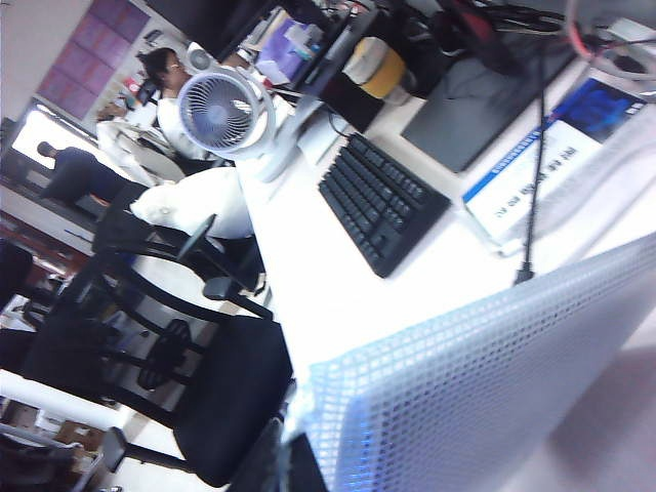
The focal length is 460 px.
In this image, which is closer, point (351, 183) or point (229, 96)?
point (351, 183)

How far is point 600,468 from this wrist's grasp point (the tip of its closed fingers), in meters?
0.322

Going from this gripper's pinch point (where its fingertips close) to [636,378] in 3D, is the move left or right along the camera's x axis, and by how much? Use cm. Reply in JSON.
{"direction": "right", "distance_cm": 22.7}

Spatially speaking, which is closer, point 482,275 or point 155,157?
point 482,275

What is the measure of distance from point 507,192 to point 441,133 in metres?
0.228

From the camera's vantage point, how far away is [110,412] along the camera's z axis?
9.701ft

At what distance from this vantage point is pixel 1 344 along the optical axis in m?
1.842

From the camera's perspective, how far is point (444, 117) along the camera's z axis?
0.721 m

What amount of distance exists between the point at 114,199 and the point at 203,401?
1.091m

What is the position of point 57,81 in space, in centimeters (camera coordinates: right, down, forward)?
(-281.9, -166.5, 477.9)

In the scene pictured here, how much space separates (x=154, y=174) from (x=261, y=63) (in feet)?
5.847

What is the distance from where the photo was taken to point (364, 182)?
0.752 meters

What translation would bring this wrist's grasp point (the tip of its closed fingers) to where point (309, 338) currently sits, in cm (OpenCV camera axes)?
(-2.8, 10.5, 60.6)

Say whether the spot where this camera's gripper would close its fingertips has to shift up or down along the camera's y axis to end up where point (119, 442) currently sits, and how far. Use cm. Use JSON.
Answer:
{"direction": "down", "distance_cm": 52.1}

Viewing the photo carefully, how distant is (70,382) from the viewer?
164.2 cm

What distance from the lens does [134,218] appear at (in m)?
2.149

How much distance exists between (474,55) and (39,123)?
526.0 cm

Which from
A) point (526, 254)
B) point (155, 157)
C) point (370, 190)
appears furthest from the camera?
point (155, 157)

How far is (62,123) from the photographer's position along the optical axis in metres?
4.858

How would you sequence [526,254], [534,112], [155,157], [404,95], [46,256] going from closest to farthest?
[526,254] < [534,112] < [404,95] < [155,157] < [46,256]

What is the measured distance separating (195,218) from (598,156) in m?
1.640

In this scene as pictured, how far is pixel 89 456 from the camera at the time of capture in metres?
2.786

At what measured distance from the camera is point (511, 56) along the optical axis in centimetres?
64.3

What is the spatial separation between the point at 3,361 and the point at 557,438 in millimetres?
2074

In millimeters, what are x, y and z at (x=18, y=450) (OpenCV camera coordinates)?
(-1694, 1109, 2499)

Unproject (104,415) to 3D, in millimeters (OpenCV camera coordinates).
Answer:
(-1428, 1064, 2912)

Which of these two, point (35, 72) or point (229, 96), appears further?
point (35, 72)
